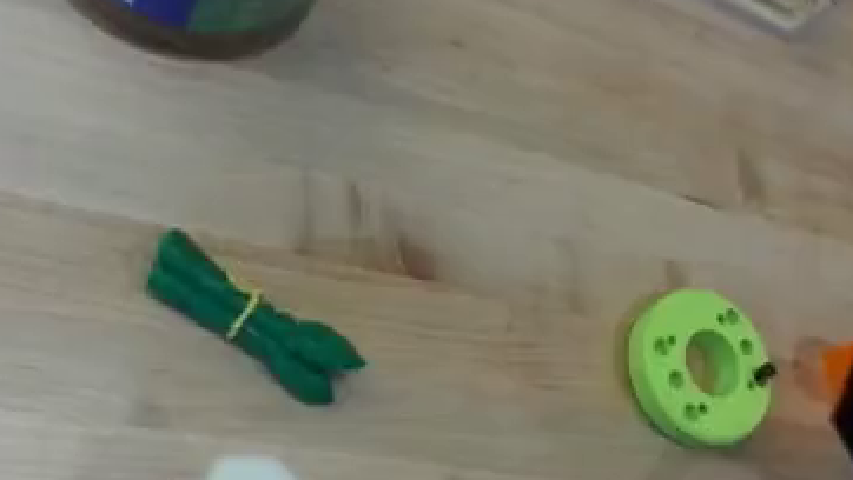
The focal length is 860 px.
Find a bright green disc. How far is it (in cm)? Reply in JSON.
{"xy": [693, 321], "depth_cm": 47.4}
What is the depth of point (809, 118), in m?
0.593
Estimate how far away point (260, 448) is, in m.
0.376
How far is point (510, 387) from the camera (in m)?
0.437
